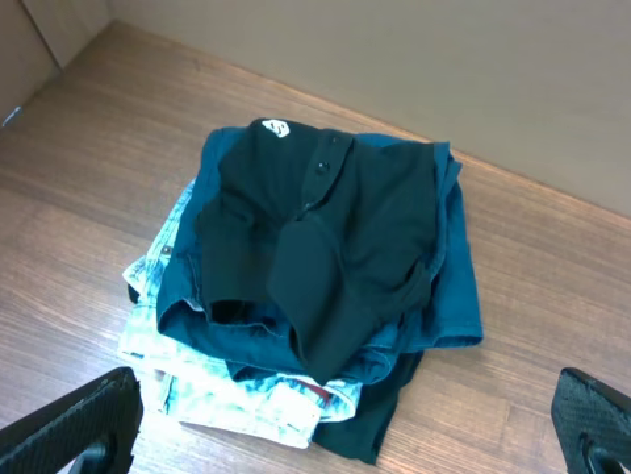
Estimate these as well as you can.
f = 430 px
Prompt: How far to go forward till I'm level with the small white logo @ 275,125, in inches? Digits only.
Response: 12.3

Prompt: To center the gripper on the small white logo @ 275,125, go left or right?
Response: left

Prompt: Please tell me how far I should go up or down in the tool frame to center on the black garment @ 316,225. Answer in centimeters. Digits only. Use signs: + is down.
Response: 5.7

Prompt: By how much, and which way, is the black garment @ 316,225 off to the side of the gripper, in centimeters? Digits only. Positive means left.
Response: 2.5

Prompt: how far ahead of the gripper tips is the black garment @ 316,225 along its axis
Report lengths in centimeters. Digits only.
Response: 21.3

